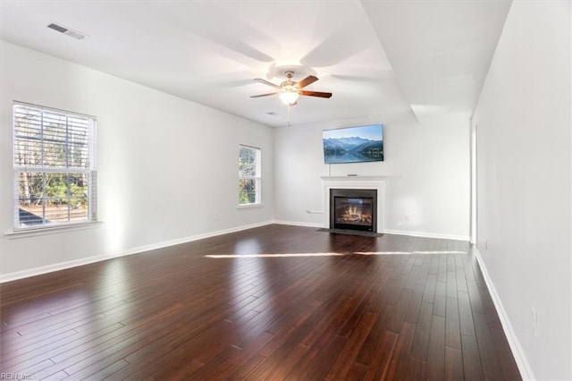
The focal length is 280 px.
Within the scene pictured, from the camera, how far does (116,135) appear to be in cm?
441

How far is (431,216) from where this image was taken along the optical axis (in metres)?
6.06

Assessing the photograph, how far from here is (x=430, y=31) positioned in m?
2.40

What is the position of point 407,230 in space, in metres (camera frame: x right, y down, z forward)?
(2.72, 0.89, 6.33)

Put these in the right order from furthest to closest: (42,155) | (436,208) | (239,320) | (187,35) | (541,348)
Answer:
(436,208) > (42,155) > (187,35) > (239,320) > (541,348)

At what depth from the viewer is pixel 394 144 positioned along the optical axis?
6.47 m

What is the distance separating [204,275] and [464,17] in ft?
12.1

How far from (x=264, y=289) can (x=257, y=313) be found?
1.84 feet

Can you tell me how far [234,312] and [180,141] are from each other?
3887mm

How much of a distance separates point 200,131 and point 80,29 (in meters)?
2.95

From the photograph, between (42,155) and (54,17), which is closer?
(54,17)

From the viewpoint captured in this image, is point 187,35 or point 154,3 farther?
point 187,35

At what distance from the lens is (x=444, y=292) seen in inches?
117

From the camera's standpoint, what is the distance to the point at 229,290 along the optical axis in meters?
3.04

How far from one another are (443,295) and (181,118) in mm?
5083

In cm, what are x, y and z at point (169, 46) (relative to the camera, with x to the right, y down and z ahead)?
(-138, -169, 332)

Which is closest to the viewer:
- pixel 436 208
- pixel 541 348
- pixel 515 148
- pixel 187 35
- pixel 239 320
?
pixel 541 348

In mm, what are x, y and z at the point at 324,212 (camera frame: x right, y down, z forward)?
(1014, 571, 7344)

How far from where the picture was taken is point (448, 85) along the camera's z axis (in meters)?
3.76

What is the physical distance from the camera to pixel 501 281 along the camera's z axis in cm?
245

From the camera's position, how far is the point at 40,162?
3.62 m

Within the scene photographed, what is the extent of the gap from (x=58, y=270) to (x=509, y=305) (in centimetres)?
495

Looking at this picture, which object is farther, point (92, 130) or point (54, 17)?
point (92, 130)
